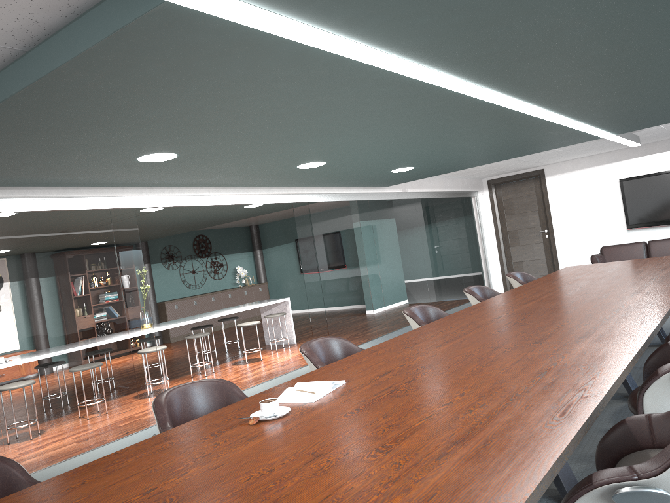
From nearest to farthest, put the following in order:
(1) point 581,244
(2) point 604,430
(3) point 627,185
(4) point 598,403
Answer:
(4) point 598,403
(2) point 604,430
(3) point 627,185
(1) point 581,244

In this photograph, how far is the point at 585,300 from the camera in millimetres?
3694

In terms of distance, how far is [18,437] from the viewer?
3886 mm

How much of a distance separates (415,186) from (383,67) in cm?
614

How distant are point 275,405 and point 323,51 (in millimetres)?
1346

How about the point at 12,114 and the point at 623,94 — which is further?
the point at 623,94

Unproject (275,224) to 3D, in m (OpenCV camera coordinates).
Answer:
(-1.41, -0.65, 13.81)

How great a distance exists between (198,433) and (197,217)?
246 inches

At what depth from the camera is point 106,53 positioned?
1.96 meters

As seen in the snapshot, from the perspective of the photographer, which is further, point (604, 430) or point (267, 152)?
point (267, 152)

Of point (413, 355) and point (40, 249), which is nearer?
point (413, 355)

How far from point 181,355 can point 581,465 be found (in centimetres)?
742

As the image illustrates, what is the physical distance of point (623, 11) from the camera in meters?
2.33

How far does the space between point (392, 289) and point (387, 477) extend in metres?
6.57

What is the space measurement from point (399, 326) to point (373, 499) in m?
6.72

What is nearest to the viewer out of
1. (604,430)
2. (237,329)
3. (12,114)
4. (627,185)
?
(12,114)

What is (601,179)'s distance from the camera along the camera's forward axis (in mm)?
9508

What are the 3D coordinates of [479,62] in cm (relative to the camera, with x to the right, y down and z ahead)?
(68, -89, 273)

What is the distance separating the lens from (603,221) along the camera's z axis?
31.3 feet

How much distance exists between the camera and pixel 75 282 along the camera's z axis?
4338 millimetres

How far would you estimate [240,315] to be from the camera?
511 inches

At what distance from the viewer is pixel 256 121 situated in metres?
3.19

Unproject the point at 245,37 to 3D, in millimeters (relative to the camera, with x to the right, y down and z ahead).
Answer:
(-308, -739, 2000)
